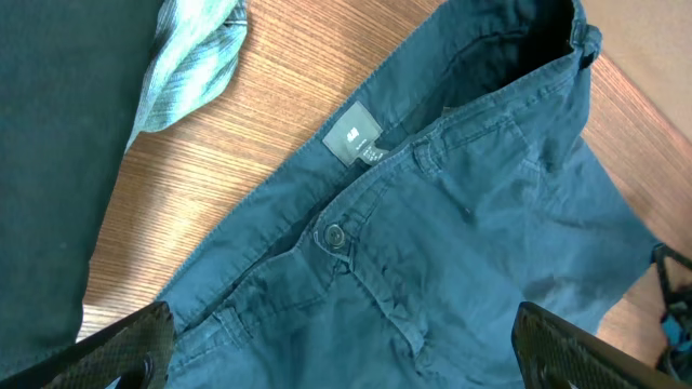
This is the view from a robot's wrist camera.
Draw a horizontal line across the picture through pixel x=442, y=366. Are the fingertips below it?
No

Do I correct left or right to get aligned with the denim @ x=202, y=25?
Left

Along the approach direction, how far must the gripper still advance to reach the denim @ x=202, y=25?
Around 12.3 centimeters

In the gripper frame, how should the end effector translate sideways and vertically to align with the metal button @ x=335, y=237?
Left: 0.7 centimeters / down: 6.2 centimeters

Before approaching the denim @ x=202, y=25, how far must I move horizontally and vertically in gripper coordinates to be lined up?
Left: 7.2 centimeters / up: 7.2 centimeters

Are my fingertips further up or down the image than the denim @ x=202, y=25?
Down

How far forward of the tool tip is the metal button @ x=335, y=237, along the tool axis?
Around 13.8 centimeters

